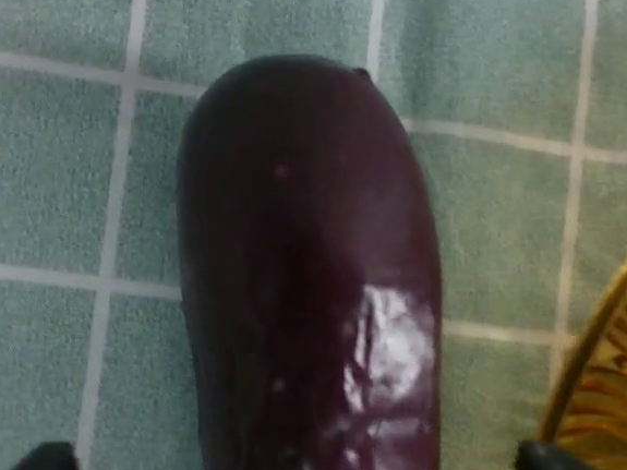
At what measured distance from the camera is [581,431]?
0.634ft

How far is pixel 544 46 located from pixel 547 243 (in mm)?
42

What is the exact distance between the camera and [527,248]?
8.23 inches

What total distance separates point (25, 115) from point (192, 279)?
1.98 inches

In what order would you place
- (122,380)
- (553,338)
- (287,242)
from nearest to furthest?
(287,242), (122,380), (553,338)

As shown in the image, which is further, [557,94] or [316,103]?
[557,94]

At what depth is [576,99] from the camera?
21.5 centimetres

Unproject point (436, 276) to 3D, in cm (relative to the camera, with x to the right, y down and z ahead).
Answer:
(2.1, 0.7, 16.6)

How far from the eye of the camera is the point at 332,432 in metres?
0.15

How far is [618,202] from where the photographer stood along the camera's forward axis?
215mm

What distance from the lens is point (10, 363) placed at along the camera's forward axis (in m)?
0.18

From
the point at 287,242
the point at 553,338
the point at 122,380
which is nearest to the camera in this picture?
the point at 287,242

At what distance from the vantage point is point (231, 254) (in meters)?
0.16

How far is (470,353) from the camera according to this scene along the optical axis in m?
0.20

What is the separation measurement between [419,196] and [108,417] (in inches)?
2.87

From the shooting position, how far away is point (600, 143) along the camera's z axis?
21.5cm

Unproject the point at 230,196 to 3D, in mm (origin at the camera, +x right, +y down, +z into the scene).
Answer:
(-14, -6, 161)

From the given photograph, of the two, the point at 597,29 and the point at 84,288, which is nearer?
the point at 84,288

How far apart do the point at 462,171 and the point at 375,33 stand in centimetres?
3.4

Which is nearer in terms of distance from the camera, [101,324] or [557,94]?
[101,324]

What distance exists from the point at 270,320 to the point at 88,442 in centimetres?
5.2

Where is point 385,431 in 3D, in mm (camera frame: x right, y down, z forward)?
(11, 31, 156)

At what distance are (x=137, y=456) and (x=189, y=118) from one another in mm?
65
